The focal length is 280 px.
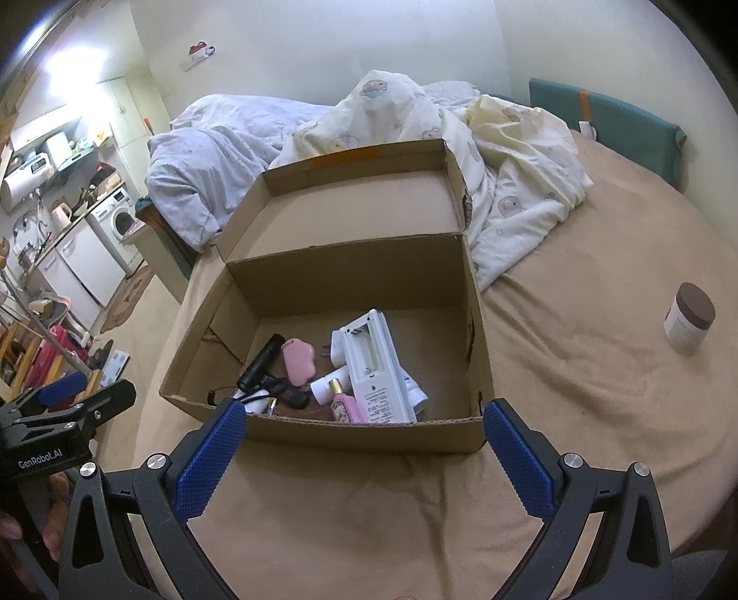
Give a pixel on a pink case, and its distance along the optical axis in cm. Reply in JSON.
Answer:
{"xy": [300, 360], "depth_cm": 30.9}

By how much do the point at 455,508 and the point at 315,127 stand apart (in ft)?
2.00

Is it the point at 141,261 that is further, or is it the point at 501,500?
the point at 141,261

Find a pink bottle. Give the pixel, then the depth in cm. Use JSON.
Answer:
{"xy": [344, 402], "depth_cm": 24.2}

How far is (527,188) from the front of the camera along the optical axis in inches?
14.85

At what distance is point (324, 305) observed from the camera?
1.181 ft

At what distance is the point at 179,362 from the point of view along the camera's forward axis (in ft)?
0.79

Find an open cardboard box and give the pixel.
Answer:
(478, 333)

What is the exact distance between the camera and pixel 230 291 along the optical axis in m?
0.33

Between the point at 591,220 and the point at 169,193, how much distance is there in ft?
2.78

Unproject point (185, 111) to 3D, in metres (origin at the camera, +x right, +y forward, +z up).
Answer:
(-0.860, 0.855, 0.985)

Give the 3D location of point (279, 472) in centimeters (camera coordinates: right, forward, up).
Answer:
(-8.6, 24.1, -15.0)

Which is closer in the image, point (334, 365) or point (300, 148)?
point (334, 365)

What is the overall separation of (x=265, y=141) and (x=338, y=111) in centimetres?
38.2

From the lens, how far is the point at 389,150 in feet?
1.17

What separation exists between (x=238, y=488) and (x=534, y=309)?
1.256 ft

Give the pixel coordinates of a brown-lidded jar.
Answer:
[690, 319]

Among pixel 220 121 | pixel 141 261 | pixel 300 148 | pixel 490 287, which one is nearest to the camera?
pixel 490 287

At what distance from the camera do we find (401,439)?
0.19 m

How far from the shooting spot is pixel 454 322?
31.7 cm

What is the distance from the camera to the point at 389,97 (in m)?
0.40

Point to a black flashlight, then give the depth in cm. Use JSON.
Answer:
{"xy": [261, 363], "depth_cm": 30.7}
